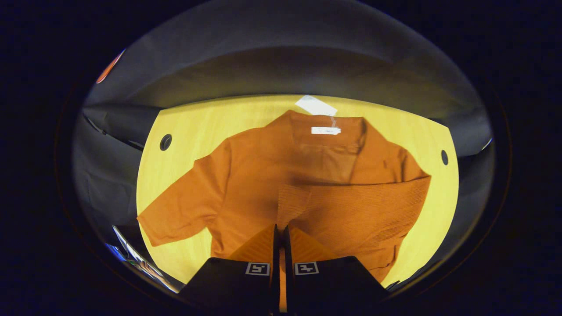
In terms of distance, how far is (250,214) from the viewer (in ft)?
0.761

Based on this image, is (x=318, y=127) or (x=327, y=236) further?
(x=318, y=127)

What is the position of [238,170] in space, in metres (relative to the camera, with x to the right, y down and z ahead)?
(-0.082, 0.019, 0.260)

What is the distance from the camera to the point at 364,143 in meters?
0.245

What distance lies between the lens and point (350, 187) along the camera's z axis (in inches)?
8.72

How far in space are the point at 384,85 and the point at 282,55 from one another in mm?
205

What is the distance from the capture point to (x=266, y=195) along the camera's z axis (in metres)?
0.239

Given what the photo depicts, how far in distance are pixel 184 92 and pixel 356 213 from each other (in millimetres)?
463

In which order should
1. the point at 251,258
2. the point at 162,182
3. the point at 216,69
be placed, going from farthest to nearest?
the point at 162,182, the point at 216,69, the point at 251,258

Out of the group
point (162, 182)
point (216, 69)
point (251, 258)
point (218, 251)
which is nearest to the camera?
point (251, 258)

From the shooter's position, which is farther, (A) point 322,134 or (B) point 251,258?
(A) point 322,134

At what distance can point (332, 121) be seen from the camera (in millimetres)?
270

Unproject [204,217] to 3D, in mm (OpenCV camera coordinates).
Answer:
(-157, 129, 237)

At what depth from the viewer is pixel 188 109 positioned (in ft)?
1.108

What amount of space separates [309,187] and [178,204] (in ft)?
0.961

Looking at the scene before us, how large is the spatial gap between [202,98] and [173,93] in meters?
0.092

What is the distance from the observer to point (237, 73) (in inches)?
7.93

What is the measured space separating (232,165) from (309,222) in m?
0.184

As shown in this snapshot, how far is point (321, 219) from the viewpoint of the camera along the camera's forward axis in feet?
0.649

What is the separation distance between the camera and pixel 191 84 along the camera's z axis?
0.684 ft

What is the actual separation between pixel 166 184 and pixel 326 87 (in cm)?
47.4

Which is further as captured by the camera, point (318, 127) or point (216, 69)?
point (318, 127)

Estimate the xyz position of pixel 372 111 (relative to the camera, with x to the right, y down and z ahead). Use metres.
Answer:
(0.231, -0.145, 0.286)
